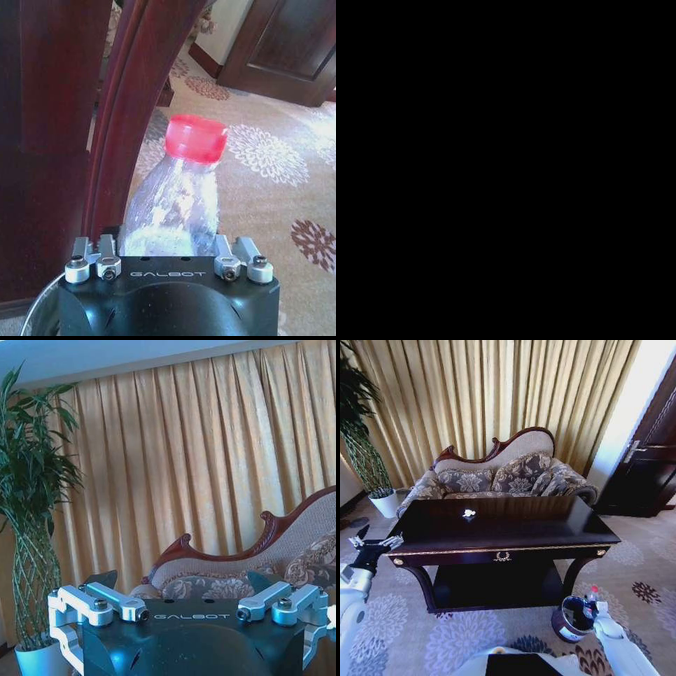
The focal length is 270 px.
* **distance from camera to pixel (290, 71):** 186.6cm
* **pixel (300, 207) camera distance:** 110.3cm
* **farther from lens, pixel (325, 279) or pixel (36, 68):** Pixel (325, 279)
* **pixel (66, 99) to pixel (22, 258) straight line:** 38.9cm
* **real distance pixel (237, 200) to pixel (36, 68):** 76.3cm
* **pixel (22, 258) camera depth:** 53.5cm
